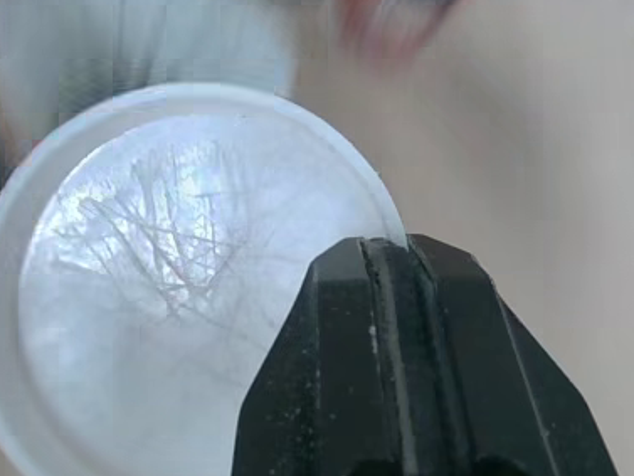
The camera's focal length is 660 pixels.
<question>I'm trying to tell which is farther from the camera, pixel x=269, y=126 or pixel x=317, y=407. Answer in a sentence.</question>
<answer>When pixel x=269, y=126 and pixel x=317, y=407 are compared by camera distance, the farther is pixel x=269, y=126.</answer>
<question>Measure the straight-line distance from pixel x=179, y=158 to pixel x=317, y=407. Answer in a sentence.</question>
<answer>Measured in 3D, the distance from pixel x=179, y=158 to pixel x=317, y=407 is 6.2 cm.</answer>
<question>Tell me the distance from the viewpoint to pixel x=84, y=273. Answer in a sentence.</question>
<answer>In this image, the depth of pixel x=84, y=273 is roughly 11.1 cm.</answer>
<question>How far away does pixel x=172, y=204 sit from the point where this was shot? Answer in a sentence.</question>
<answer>From where the picture was taken, pixel x=172, y=204 is about 11.3 cm away.</answer>
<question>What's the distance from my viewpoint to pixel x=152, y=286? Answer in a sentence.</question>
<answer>The camera sees pixel x=152, y=286 at a depth of 11.3 cm.</answer>
